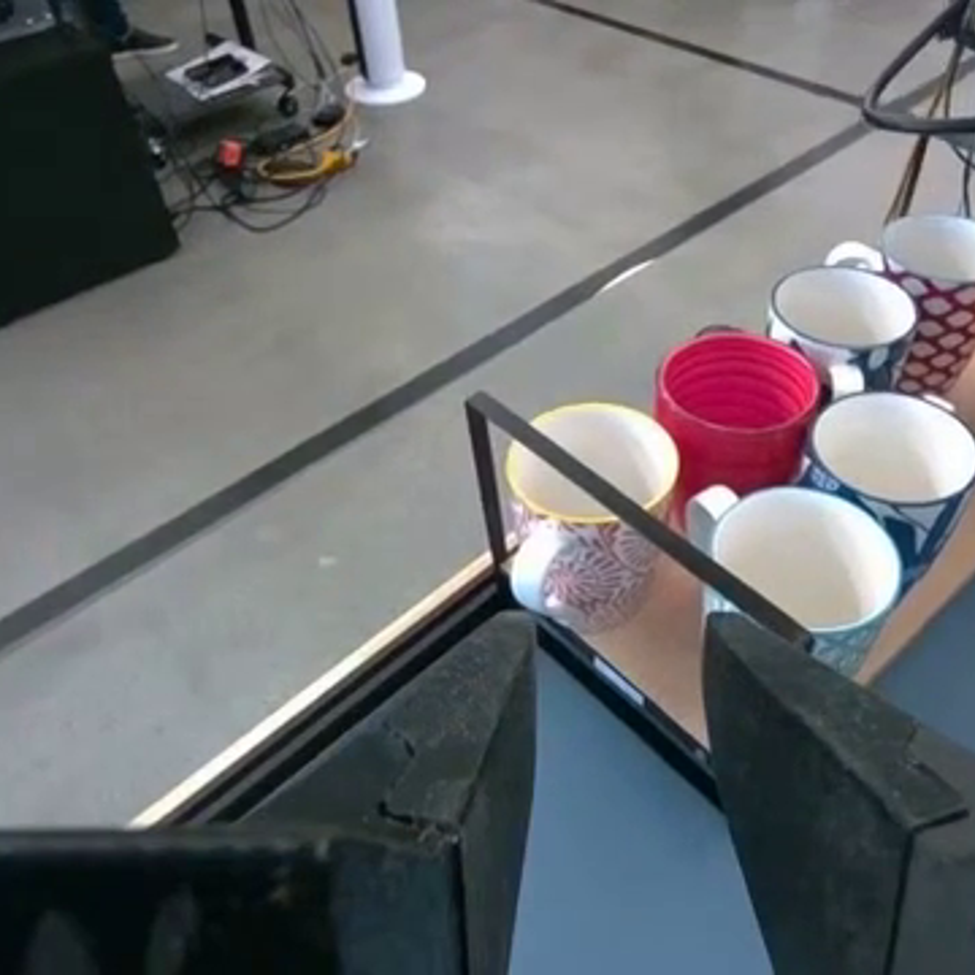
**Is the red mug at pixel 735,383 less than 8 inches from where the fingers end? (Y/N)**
N

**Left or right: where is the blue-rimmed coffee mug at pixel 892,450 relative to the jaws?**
right

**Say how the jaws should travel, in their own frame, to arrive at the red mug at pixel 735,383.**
right by 3.9 inches; down by 2.2 inches; forward by 15.6 inches

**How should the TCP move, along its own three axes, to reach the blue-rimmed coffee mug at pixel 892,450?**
right by 6.5 inches; down by 2.9 inches; forward by 12.7 inches

